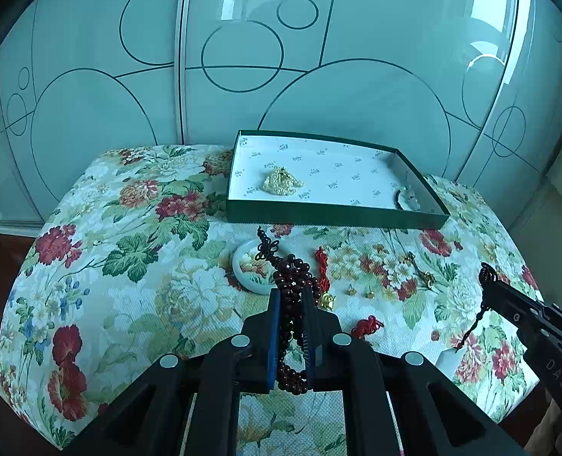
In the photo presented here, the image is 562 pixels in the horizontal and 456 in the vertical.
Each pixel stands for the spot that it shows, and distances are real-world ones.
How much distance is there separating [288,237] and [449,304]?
0.222 meters

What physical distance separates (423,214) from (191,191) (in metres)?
0.336

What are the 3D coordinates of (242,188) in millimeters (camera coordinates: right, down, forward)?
(-55, -56, 326)

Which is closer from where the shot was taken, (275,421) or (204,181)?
(275,421)

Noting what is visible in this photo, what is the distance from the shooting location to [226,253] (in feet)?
0.808

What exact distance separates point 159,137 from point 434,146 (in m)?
0.651

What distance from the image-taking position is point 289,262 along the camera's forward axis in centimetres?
13.9

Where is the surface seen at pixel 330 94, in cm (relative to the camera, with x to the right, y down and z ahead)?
(9.3, -26.2, 39.6)

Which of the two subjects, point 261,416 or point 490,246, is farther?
point 490,246

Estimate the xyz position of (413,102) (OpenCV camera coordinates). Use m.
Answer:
(0.281, -0.276, 0.393)

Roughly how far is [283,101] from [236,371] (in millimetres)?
453

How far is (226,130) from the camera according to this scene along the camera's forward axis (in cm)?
44.5

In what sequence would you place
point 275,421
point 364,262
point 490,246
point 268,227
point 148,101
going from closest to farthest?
point 275,421 → point 364,262 → point 268,227 → point 490,246 → point 148,101

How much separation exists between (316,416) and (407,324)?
0.134 meters

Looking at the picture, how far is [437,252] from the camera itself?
28.5 centimetres

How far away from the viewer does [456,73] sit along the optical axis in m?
0.320

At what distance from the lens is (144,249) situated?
235 mm

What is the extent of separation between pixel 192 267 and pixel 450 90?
0.605 m

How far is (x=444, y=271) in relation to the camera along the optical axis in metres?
0.262

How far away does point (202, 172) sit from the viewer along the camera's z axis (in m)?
0.352

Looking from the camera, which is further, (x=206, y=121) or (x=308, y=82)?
(x=206, y=121)

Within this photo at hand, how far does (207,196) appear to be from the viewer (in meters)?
0.309

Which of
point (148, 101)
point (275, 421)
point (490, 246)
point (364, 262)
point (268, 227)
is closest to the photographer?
point (275, 421)
